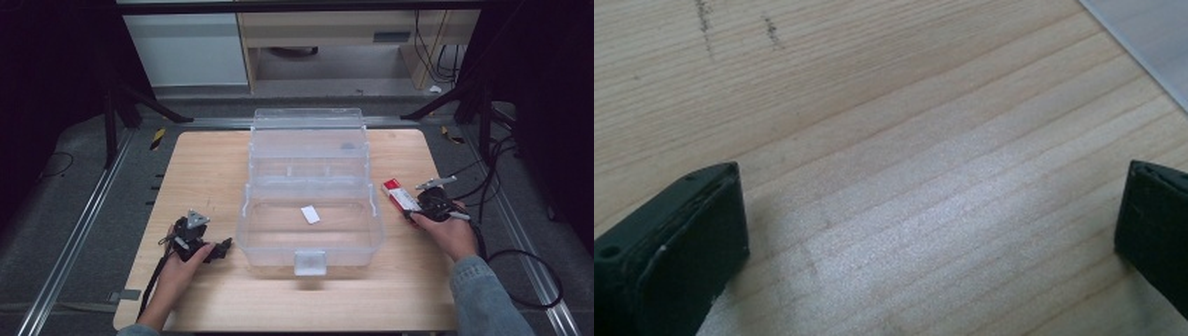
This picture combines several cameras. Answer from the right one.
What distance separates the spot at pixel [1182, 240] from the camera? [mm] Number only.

72

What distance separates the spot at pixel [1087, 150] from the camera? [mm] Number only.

110

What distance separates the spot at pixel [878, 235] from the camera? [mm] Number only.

100

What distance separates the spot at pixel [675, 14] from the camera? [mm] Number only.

131

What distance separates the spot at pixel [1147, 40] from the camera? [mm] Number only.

126

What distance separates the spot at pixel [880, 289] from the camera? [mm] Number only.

94

